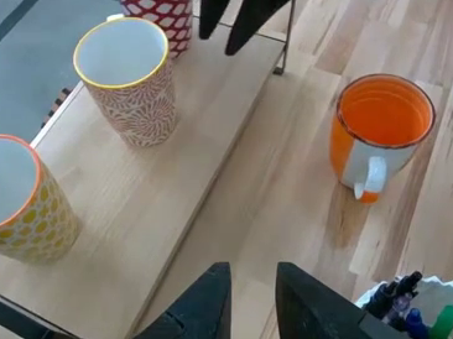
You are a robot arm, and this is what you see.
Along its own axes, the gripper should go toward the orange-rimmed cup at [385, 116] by 15 cm to the right and 1 cm up.
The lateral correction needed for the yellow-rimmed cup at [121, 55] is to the left.
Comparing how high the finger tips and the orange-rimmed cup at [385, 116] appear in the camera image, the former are lower.
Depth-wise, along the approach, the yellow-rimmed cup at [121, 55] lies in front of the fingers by 31 cm.
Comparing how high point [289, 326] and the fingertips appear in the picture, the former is lower.
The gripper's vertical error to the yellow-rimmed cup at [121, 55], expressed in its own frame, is 7 cm up.
